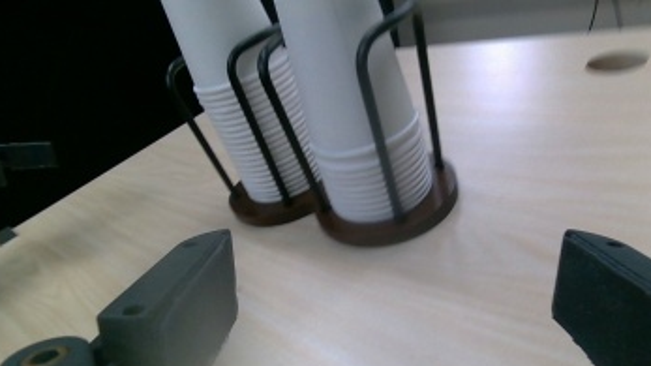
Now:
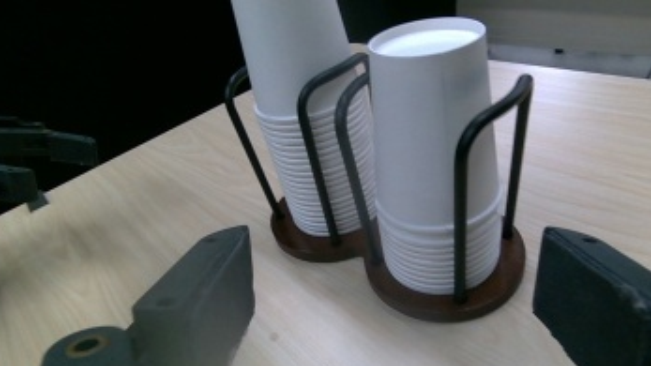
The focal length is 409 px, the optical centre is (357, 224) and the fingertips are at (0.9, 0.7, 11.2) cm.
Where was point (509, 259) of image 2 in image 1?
[442, 187]
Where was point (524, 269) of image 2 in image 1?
[457, 192]
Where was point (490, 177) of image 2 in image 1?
[401, 99]
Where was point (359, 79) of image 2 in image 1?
[275, 38]
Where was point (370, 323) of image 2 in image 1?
[324, 259]
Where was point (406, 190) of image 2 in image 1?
[327, 119]
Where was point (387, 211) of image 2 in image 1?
[319, 147]
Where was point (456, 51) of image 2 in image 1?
out of view
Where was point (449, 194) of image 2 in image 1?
[362, 112]
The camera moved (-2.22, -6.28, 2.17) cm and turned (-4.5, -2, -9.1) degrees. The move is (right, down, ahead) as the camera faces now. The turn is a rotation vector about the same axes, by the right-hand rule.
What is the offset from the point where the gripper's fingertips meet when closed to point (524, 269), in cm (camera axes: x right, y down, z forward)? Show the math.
In image 1: (457, 192)
Lens distortion: small
Corrected for the turn = (457, 192) rotated by (4.5, 2, 9.1) degrees = (480, 177)
Parallax in y = 177 − 269 = -92 px
Pixels from centre = 177 − 224 = -47 px
Depth = (focal length × move down − pixels from centre × move ahead) / parallax = (409 × (-6.28) − (-47) × 2.17) / (-92) = (-2568.52 − (-101.99)) / (-92) = -2466.53 / (-92) = 26.8 cm
Right of the camera = (x − centre x) × depth / focal length = (524 − 357) × 26.8 / 409 = 10.9 cm
Down from the camera = (y − centre y) × depth / focal length = (269 − 224) × 26.8 / 409 = 2.9 cm
From the fingertips = (right, down, depth) − fingertips = (10.9, 2.9, 26.8) − (0.9, 0.7, 11.2) = (10.0, 2.2, 15.6) cm
Between the fingers? no
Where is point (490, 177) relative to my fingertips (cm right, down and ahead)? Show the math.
In image 1: (401, 99)
Lens distortion: small
Corrected for the turn = (401, 99) rotated by (4.5, 2, 9.1) degrees = (439, 72)
Parallax in y = 72 − 177 = -105 px
Pixels from centre = 72 − 224 = -152 px
Depth = (focal length × move down − pixels from centre × move ahead) / parallax = (409 × (-6.28) − (-152) × 2.17) / (-105) = (-2568.52 − (-329.84)) / (-105) = -2238.68 / (-105) = 21.3 cm
Right of the camera = (x − centre x) × depth / focal length = (490 − 357) × 21.3 / 409 = 6.9 cm
Down from the camera = (y − centre y) × depth / focal length = (177 − 224) × 21.3 / 409 = -2.4 cm
From the fingertips = (right, down, depth) − fingertips = (6.9, -2.4, 21.3) − (0.9, 0.7, 11.2) = (6.0, -3.1, 10.1) cm
Between the fingers? no
